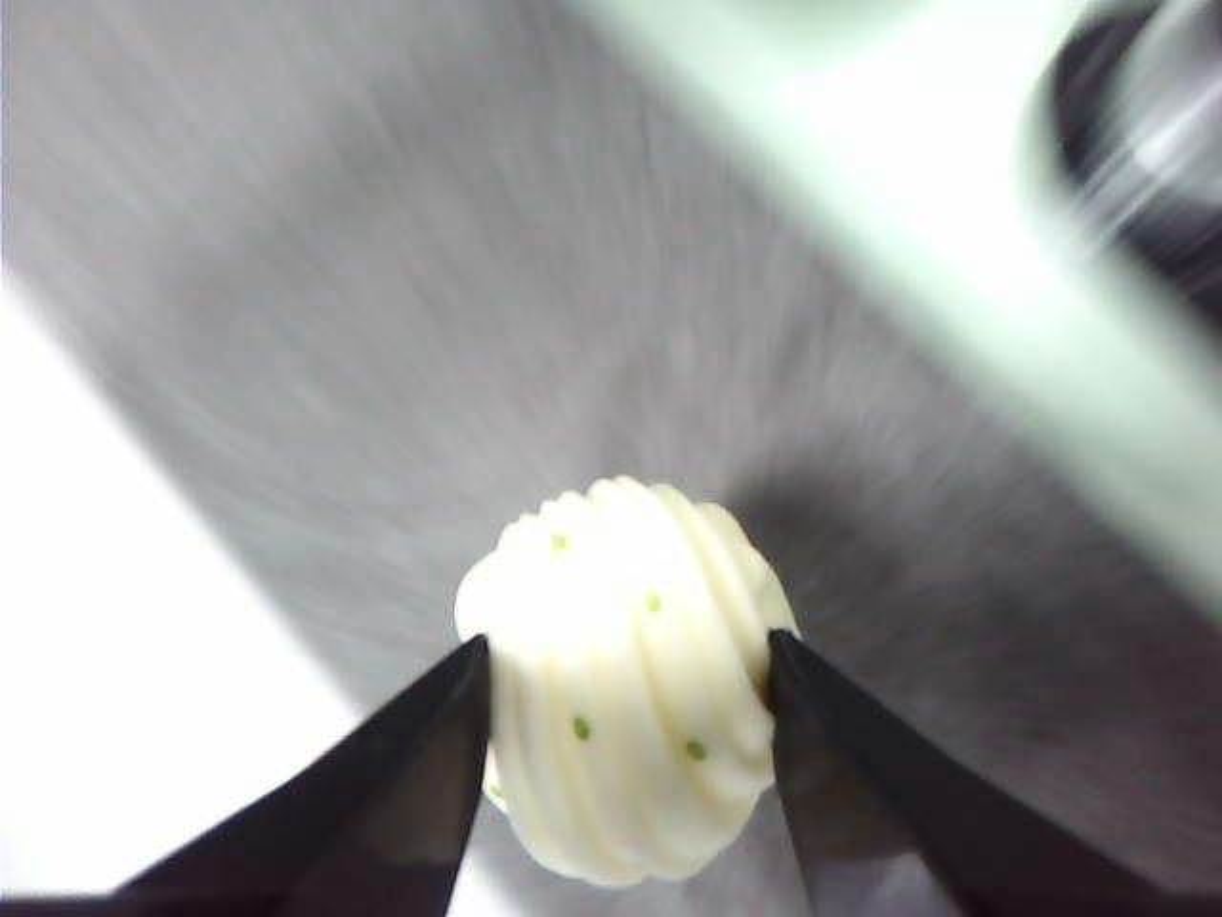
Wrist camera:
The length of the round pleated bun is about 2 inches.
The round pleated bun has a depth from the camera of 4 inches.
